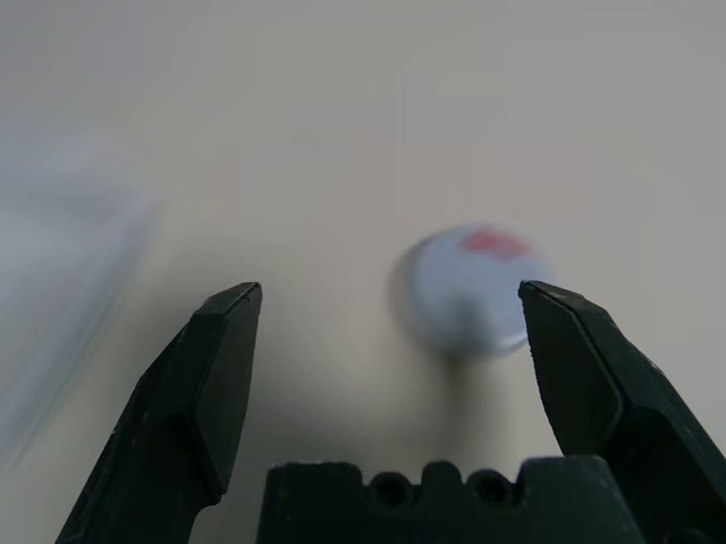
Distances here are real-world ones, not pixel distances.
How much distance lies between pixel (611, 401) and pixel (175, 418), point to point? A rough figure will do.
Approx. 8 centimetres
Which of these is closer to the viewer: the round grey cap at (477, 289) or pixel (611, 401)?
Pixel (611, 401)
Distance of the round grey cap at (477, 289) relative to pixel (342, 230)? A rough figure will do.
Approx. 6 centimetres
